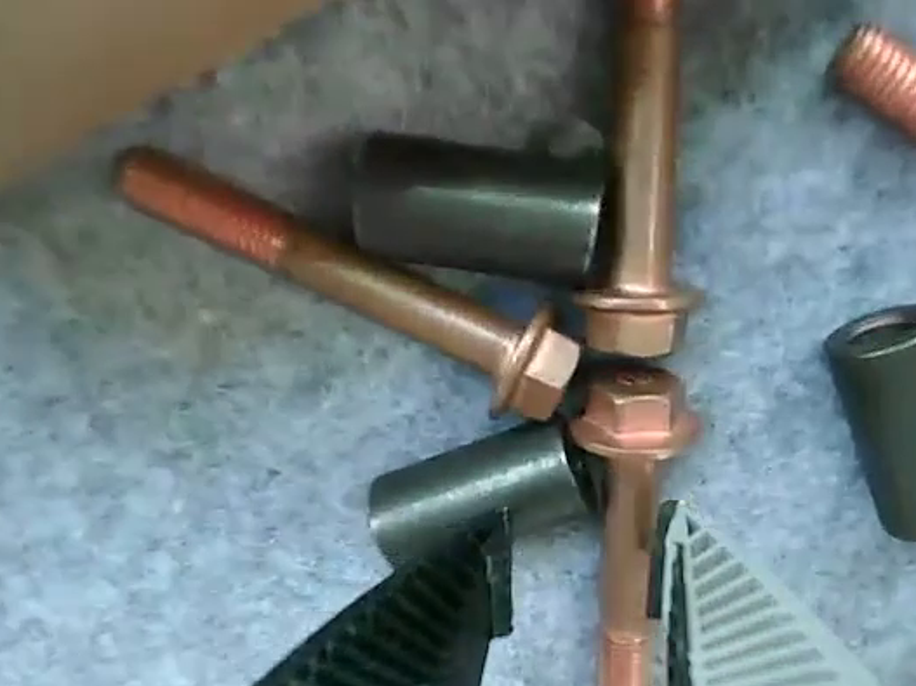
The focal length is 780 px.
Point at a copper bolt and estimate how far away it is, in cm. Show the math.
Position in the image: (529, 360)
Opposite edges: (130, 202), (569, 379)
Apparent size = √((569 - 130)² + (379 - 202)²) = 473 px
Physical size ≈ 6.4 cm
Distance from the camera = focal length × physical size / apparent size = 780 × 6.4 / 473 = 10.6 cm
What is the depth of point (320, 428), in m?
0.126
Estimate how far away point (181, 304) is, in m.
0.118
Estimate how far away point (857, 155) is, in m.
0.111
